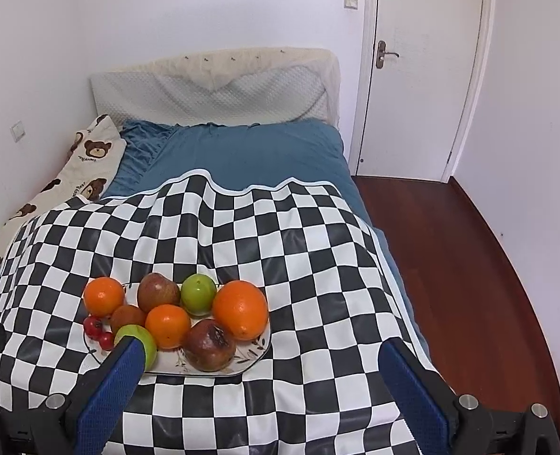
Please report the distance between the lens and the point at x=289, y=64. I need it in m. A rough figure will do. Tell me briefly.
The range from the camera to the point at x=289, y=64 is 1.50 metres.
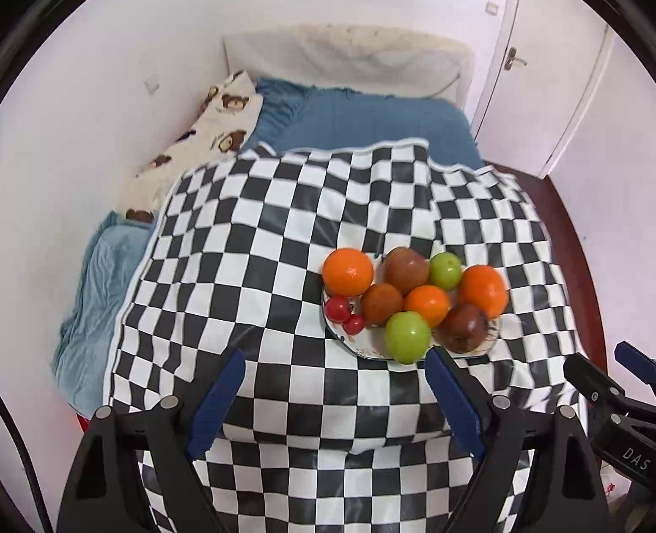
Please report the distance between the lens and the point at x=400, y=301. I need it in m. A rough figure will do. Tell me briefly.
The range from the camera to the point at x=400, y=301 is 0.31 metres.
